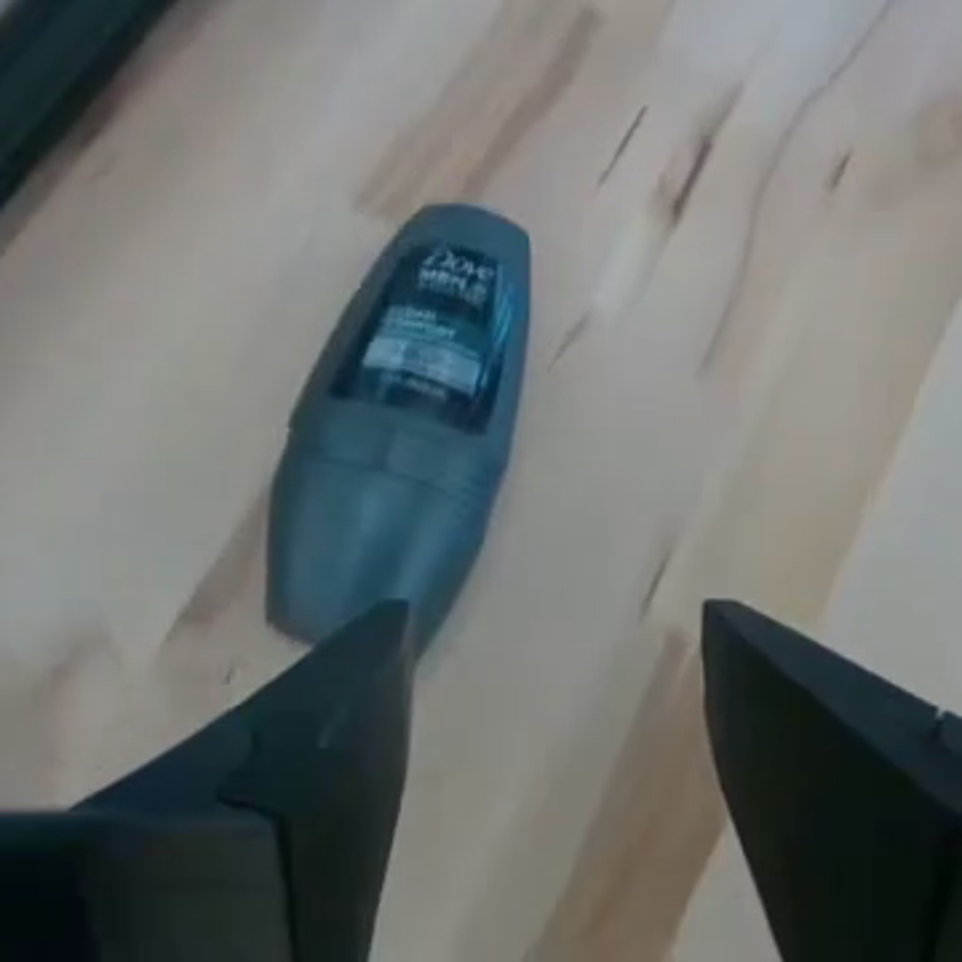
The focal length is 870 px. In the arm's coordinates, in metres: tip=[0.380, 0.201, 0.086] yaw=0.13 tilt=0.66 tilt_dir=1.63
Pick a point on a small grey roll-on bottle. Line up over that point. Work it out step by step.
Small grey roll-on bottle: pixel (407, 415)
Going straight down, the gripper lands at: (514, 697)
Offset right in the picture ~ -0.024 m
Offset up in the picture ~ 0.050 m
Picture right, in the arm's axes = (cos(yaw), sin(yaw)) = (cos(0.13), sin(0.13)) = (0.992, 0.130)
Picture up, in the arm's axes = (-sin(yaw), cos(yaw)) = (-0.130, 0.992)
Move = offset right * picture right + offset up * picture up = -0.024 * (0.992, 0.130) + 0.050 * (-0.130, 0.992) = (-0.030, 0.046) m
Goal = tip + move = (0.380, 0.201) + (-0.030, 0.046) = (0.350, 0.247) m
Distance to move = sqrt((-0.030)**2 + 0.046**2) = 0.055 m
Lined up before the move (within 0.02 m)? 0.055 >= 0.02, so no
